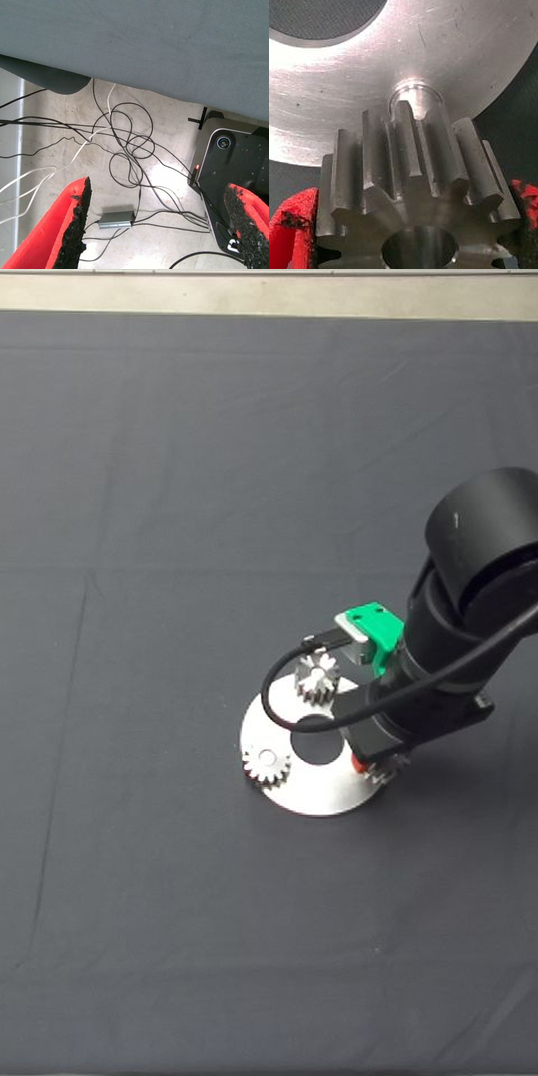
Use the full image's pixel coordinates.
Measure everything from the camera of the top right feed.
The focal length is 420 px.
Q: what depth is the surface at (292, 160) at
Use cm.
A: 14 centimetres.
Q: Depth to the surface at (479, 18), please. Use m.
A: 0.12 metres.
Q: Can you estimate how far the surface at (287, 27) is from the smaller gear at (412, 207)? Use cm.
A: 7 centimetres.
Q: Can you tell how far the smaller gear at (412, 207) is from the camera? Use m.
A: 0.08 metres.
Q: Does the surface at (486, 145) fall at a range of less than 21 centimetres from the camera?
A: Yes.
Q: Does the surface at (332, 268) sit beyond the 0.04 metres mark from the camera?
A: Yes.
